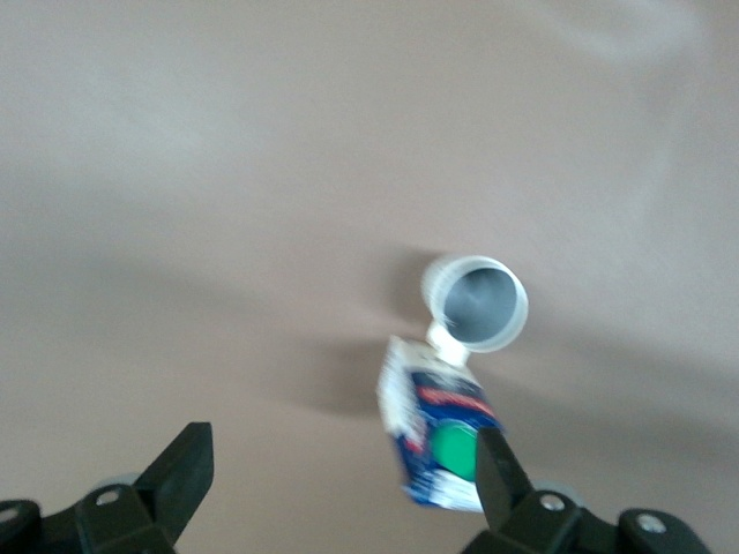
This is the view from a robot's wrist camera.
Does this frame include the cup? -> Yep.
What's the distance from my viewpoint to the milk? No need to be exact. Don't use digits. -> Thirty-three centimetres.
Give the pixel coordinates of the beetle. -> Not in frame.
